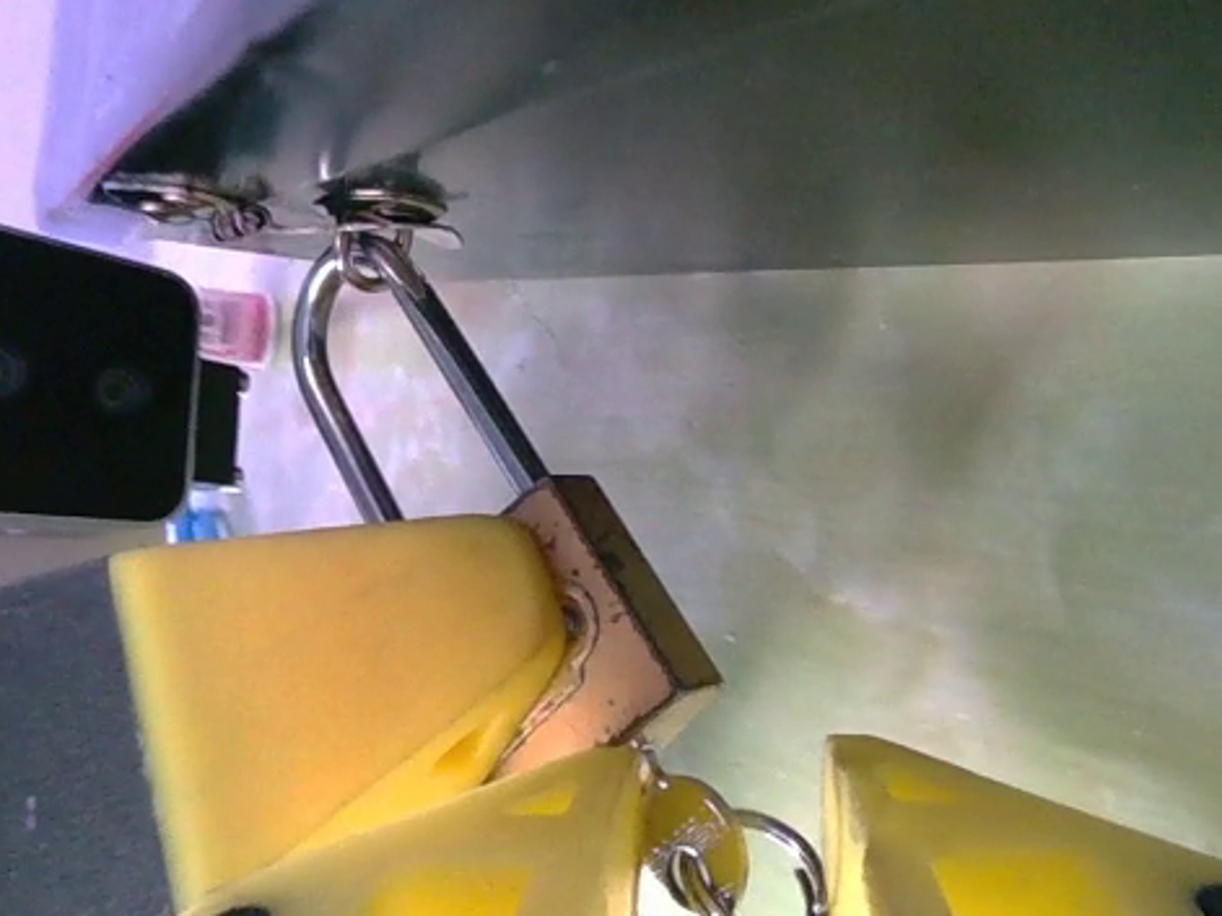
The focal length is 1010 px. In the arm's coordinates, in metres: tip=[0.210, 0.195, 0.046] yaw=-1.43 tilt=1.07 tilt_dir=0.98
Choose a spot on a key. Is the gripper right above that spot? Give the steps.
Key: at (709, 829)
Spot straight below the gripper: (982, 749)
Offset right in the picture ~ 0.000 m
Offset up in the picture ~ -0.003 m
Picture right, in the arm's axes = (cos(yaw), sin(yaw)) = (cos(-1.43), sin(-1.43)) = (0.140, -0.990)
Picture up, in the arm's axes = (-sin(yaw), cos(yaw)) = (0.990, 0.140)
Move = offset right * picture right + offset up * picture up = 0.000 * (0.140, -0.990) + (-0.003) * (0.990, 0.140) = (-0.003, 0.000) m
New position = tip + move = (0.210, 0.195) + (-0.003, 0.000) = (0.207, 0.195) m
Length of the move = sqrt((-0.003)**2 + 0.000**2) = 0.003 m
Lined up (within 0.02 m)? 0.003 < 0.02, so yes
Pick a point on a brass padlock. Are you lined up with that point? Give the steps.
Brass padlock: at (621, 605)
Spot straight below the gripper: (982, 749)
Offset right in the picture ~ -0.002 m
Offset up in the picture ~ 0.016 m
Picture right, in the arm's axes = (cos(yaw), sin(yaw)) = (cos(-1.43), sin(-1.43)) = (0.140, -0.990)
Picture up, in the arm's axes = (-sin(yaw), cos(yaw)) = (0.990, 0.140)
Move = offset right * picture right + offset up * picture up = -0.002 * (0.140, -0.990) + 0.016 * (0.990, 0.140) = (0.016, 0.004) m
New position = tip + move = (0.210, 0.195) + (0.016, 0.004) = (0.226, 0.199) m
Length of the move = sqrt(0.016**2 + 0.004**2) = 0.016 m
Lined up (within 0.02 m)? 0.016 < 0.02, so yes
